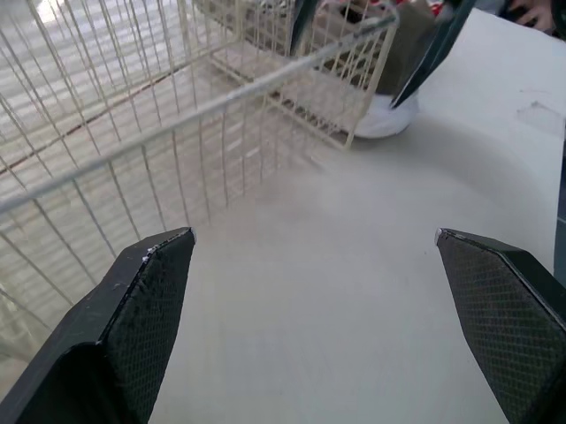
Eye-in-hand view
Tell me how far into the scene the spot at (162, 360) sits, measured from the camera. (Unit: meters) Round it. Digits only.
0.07

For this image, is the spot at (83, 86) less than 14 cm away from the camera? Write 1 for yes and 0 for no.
0

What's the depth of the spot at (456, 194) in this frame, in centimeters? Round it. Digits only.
31

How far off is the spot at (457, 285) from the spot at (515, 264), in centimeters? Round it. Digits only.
2

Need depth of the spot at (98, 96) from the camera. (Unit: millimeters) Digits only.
314

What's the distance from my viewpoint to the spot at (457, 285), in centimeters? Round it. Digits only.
9

